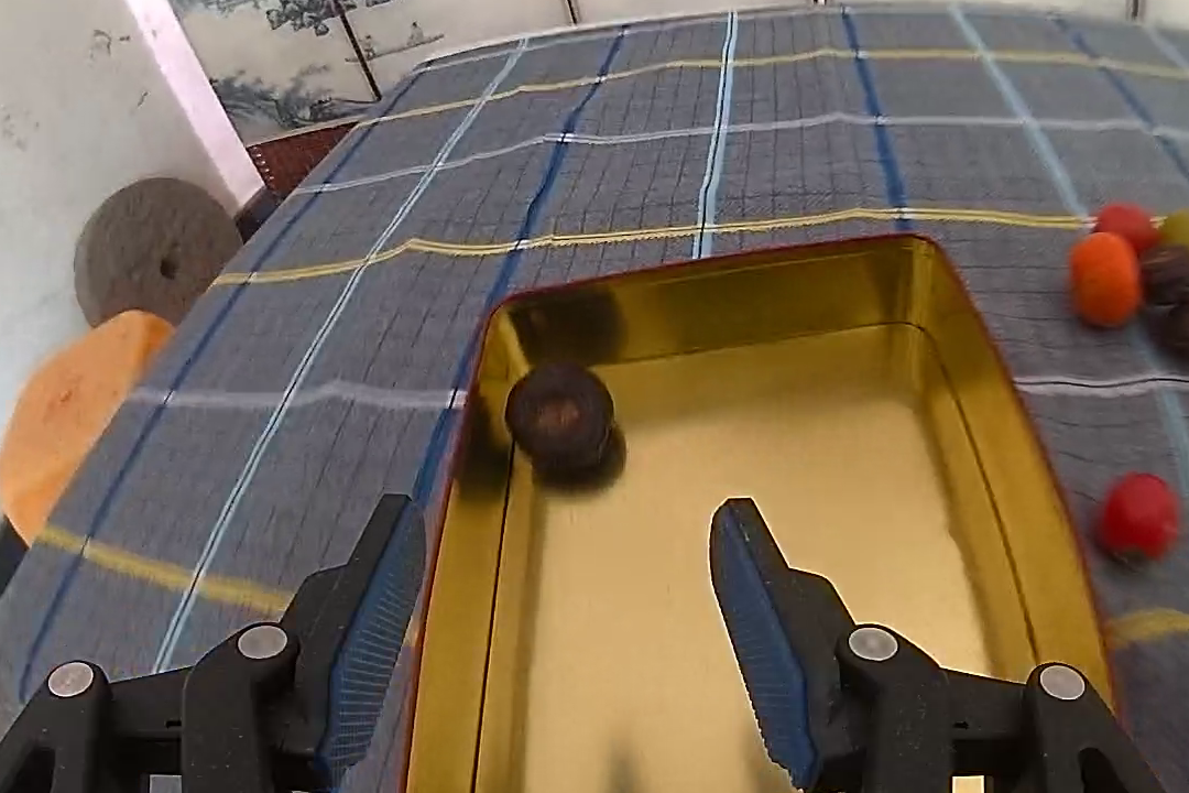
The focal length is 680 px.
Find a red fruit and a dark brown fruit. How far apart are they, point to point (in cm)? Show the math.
Red fruit: pixel (1120, 218), depth ≈ 23.6 cm
Dark brown fruit: pixel (557, 412), depth ≈ 24.9 cm
Gap across the image ≈ 27.8 cm
Depth gap = 24.9 − 23.6 = 1.3 cm
Distance = √(gap across the image² + depth gap²) = √(27.8² + 1.3²) = 27.8 cm
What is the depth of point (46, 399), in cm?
73.4
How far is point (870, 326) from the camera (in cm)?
26.4
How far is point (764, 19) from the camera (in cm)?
54.7
